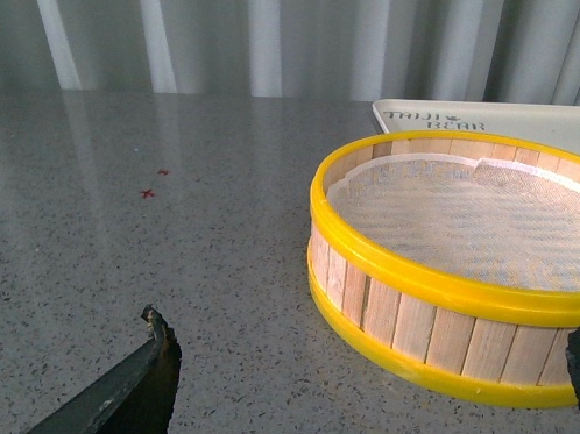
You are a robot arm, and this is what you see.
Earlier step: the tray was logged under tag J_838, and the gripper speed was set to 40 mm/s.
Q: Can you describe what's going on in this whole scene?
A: A round, light-wood container with coloured bands sits on the right of a grey speckled surface, with a whitish tray behind it. Pale curtain-like folds hang in the background. Dark gripper fingertips show at the lower left and right edge.
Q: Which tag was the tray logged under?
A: J_838
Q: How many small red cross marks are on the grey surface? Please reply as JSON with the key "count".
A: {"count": 2}
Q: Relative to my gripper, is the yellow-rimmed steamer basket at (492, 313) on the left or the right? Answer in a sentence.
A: It's right for the yellow-rimmed steamer basket at (492, 313).
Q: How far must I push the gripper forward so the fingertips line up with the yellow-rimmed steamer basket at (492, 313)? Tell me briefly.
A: 8.0 cm in the pointing direction.
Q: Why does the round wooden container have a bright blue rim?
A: Its rim is yellow, not blue.
